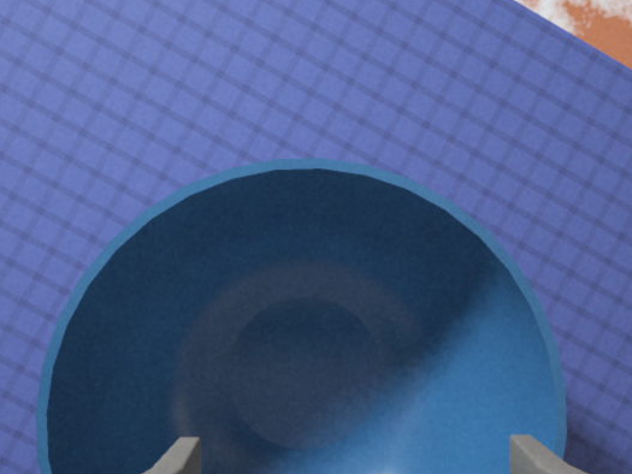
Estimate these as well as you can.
camera depth of the bowl seen at (305,360): 8.5 in
camera depth of the surface at (358,373): 8.5 in
camera depth of the surface at (84,419): 6.8 in
camera depth of the surface at (241,449): 8.4 in
camera depth of the surface at (198,320): 8.2 in
camera depth of the surface at (551,171): 8.8 in
range to the surface at (613,221): 8.8 in
